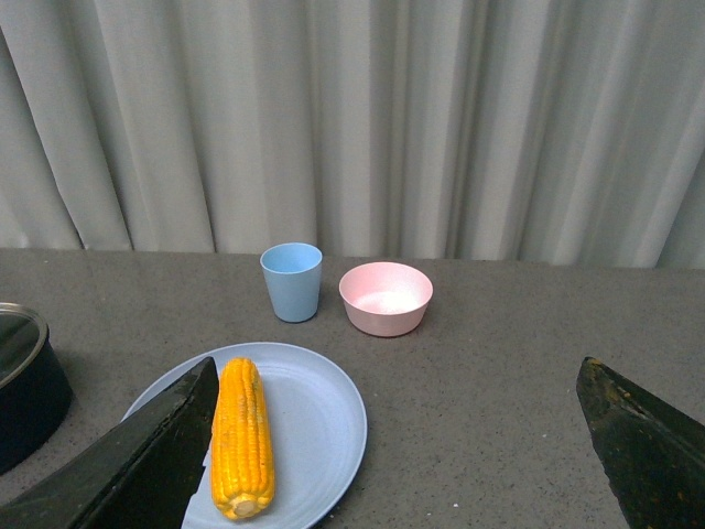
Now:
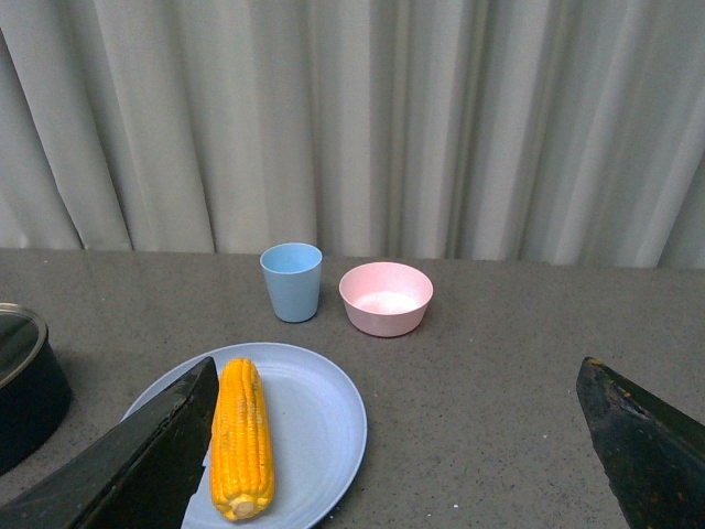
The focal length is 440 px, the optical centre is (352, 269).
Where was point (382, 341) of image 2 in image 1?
[382, 340]
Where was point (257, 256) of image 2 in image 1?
[257, 256]
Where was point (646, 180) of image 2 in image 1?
[645, 180]
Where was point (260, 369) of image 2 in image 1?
[260, 369]
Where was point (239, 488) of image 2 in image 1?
[240, 487]
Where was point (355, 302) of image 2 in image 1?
[355, 302]
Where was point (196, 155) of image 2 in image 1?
[196, 156]
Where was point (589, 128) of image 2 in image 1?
[589, 128]
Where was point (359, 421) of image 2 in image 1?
[359, 421]
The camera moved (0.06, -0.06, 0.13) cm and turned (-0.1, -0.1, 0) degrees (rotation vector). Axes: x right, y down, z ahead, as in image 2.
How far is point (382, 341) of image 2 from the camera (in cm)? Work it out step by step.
In image 1: (382, 340)
Lens distortion: small
Corrected for the turn = (382, 340) rotated by (0.1, 0.1, 0) degrees = (383, 339)
Disparity in y = 339 - 341 = -2 px, too small to triangulate
Depth by eye: about 53.5 cm
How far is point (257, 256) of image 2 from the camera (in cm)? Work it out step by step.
In image 1: (257, 256)
Lens distortion: small
Corrected for the turn = (257, 256) rotated by (0.1, 0.1, 0) degrees = (258, 255)
Disparity in x = 258 - 257 = 1 px, too small to triangulate
Depth by eye: about 72.3 cm
